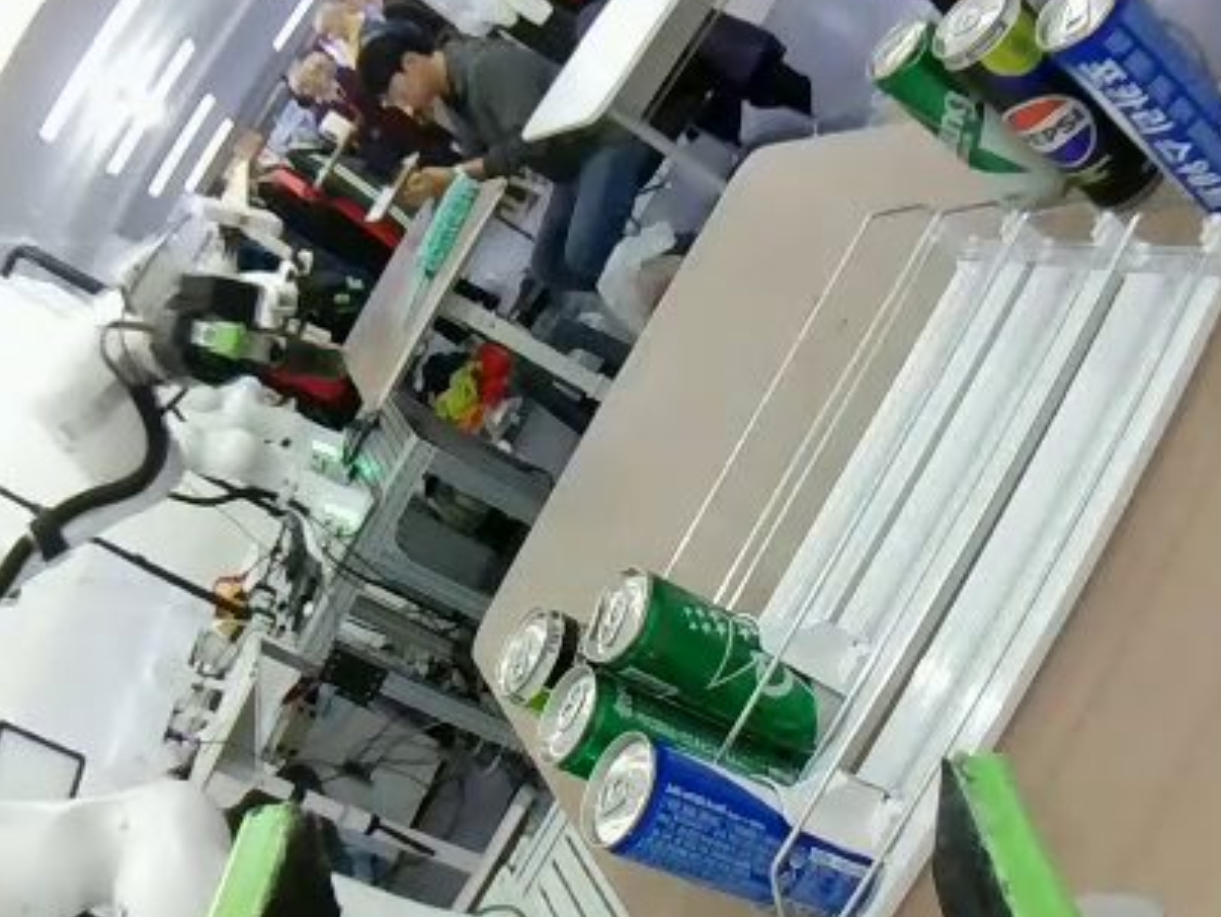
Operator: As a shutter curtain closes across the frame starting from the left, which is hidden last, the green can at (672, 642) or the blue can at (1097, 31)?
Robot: the blue can
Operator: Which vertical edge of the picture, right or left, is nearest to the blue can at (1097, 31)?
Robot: right
